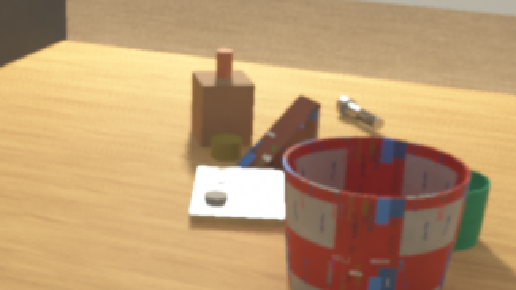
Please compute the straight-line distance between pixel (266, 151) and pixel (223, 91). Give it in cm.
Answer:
9.8
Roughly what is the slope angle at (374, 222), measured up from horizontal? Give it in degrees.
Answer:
85
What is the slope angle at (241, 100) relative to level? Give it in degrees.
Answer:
90
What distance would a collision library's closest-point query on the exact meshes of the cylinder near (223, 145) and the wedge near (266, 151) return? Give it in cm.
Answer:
1.1
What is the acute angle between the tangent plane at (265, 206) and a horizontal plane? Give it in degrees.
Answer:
0
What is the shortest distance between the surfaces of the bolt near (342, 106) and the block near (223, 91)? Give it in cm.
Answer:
14.2
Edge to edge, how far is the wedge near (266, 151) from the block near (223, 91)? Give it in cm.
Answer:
5.0
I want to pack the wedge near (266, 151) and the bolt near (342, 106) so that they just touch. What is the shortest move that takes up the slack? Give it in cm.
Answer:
13.4
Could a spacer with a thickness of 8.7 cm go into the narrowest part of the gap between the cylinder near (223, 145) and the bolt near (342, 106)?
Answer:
Yes.
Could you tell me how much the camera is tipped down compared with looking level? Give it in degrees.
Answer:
18
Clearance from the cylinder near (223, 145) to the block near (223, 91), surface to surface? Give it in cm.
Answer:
1.8
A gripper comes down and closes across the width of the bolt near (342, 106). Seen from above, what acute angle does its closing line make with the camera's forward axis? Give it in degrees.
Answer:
63
